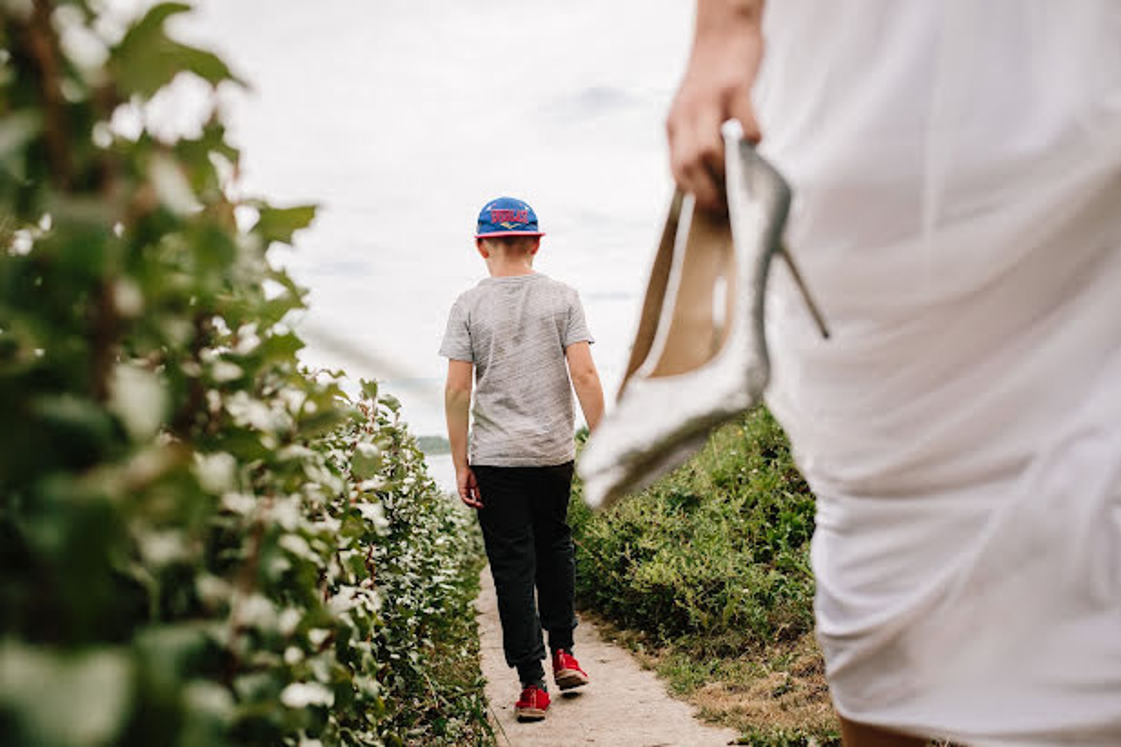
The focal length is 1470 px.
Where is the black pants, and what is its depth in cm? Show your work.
Position in the image: (529, 558)
Edges: (522, 468), (538, 680)
Span in pixels = √((538 - 522)² + (680 - 468)²) = 213 px
Actual span ≈ 56.2 cm
Depth = focal length × actual span / span in pixels = 1470 × 56.2 / 213 = 387.9 cm
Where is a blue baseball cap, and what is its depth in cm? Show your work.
Position in the image: (507, 219)
Edges: (480, 219), (536, 219)
Span in pixels = 536 - 480 = 56 px
Actual span ≈ 15.2 cm
Depth = focal length × actual span / span in pixels = 1470 × 15.2 / 56 = 399.0 cm
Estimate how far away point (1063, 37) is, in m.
2.151
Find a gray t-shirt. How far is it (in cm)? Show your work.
Position in the image: (518, 368)
Edges: (513, 277), (524, 466)
Span in pixels = √((524 - 513)² + (466 - 277)²) = 189 px
Actual span ≈ 50.2 cm
Depth = focal length × actual span / span in pixels = 1470 × 50.2 / 189 = 390.4 cm
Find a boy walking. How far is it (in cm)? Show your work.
Position in the image: (520, 438)
Edges: (505, 199), (538, 718)
Span in pixels = √((538 - 505)² + (718 - 199)²) = 520 px
Actual span ≈ 138.3 cm
Depth = focal length × actual span / span in pixels = 1470 × 138.3 / 520 = 391.0 cm
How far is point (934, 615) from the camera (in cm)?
223.3
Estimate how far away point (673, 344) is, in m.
2.206
